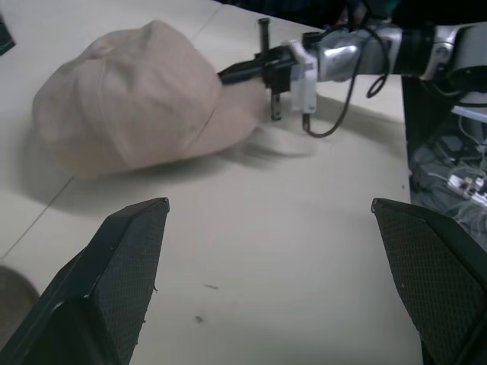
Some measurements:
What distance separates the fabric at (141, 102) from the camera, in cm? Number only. 30.1
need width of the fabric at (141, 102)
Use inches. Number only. 8.1
